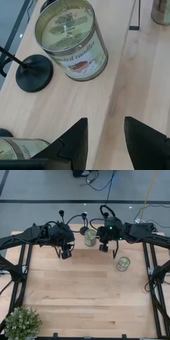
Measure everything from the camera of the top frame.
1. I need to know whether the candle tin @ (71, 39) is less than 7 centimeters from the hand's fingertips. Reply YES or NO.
NO
